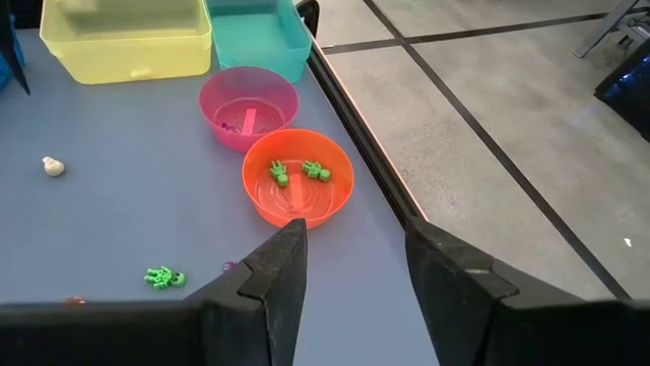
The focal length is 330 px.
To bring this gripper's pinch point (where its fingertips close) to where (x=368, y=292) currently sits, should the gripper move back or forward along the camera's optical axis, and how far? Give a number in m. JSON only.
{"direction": "forward", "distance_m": 0.228}

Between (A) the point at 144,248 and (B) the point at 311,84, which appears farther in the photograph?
(B) the point at 311,84

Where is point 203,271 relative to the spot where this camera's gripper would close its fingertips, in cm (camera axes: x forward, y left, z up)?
(21.0, 12.8, -7.0)

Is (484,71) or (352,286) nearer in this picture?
(352,286)

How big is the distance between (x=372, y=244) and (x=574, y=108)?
7.560 ft

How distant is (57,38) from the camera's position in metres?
0.395

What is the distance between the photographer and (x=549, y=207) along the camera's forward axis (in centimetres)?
154.2

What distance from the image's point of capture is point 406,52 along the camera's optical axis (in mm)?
2046

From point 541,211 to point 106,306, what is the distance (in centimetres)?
181.5

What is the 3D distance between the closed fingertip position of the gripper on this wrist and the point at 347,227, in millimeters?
267

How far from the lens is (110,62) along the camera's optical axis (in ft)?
1.325

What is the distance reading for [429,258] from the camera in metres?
0.085

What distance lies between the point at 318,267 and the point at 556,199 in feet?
5.501

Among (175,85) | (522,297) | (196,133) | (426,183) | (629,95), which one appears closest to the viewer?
(522,297)

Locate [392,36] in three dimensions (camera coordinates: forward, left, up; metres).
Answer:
(2.121, -0.440, 0.933)

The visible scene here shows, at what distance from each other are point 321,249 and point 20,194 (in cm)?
30.9

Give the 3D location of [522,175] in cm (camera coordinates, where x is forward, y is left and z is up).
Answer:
(163.1, -98.6, 2.7)

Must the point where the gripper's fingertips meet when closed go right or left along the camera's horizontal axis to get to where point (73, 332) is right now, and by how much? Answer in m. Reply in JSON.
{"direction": "left", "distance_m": 0.037}

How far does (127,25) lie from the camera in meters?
0.487

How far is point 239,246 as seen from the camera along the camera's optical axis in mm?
340

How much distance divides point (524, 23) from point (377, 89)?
1650 mm

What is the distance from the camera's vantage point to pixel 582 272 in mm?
1380

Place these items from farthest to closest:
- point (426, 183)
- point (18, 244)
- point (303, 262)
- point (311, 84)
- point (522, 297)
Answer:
point (426, 183)
point (311, 84)
point (18, 244)
point (303, 262)
point (522, 297)

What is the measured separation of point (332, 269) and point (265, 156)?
0.148 metres

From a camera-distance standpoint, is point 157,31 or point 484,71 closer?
point 157,31

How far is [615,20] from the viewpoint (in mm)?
2143

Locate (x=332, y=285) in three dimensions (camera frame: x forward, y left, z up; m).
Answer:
(0.335, -0.008, -0.106)
